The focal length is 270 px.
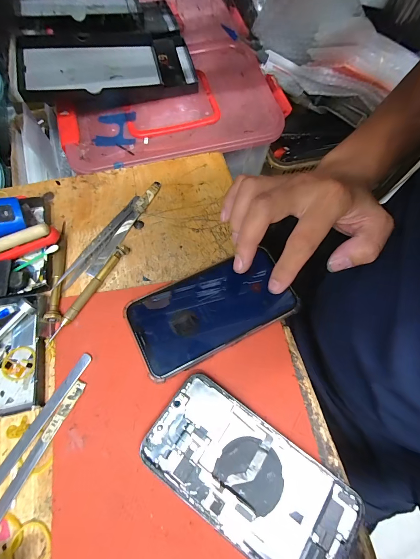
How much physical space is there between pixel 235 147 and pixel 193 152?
6.1 centimetres

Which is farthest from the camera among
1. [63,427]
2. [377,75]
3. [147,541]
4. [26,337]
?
[377,75]

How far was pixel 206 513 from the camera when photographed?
19.3 cm

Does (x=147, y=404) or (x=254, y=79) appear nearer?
(x=147, y=404)

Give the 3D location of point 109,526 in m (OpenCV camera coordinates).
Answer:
(-0.072, 0.177, 0.190)

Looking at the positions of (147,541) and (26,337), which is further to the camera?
(26,337)

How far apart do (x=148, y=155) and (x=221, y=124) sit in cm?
11.8

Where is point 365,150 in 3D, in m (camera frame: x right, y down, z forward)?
(0.154, -0.128, 0.265)

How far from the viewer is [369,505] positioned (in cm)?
36.2

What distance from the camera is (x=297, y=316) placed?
39.2 centimetres

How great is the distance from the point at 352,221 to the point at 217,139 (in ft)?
0.785

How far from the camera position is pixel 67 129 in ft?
1.216

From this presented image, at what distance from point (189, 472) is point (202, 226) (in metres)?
0.224

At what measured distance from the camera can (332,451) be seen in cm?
21.9

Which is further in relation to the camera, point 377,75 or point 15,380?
point 377,75

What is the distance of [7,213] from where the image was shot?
244 millimetres

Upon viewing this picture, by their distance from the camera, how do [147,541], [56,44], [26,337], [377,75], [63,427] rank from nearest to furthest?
1. [147,541]
2. [63,427]
3. [26,337]
4. [56,44]
5. [377,75]

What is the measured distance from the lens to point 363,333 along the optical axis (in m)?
0.279

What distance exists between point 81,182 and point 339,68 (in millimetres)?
404

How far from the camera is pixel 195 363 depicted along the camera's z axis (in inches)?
8.98

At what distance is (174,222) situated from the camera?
0.962 ft

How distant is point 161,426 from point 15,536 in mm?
120

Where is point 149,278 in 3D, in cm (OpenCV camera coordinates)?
(-6.1, -0.1, 26.9)
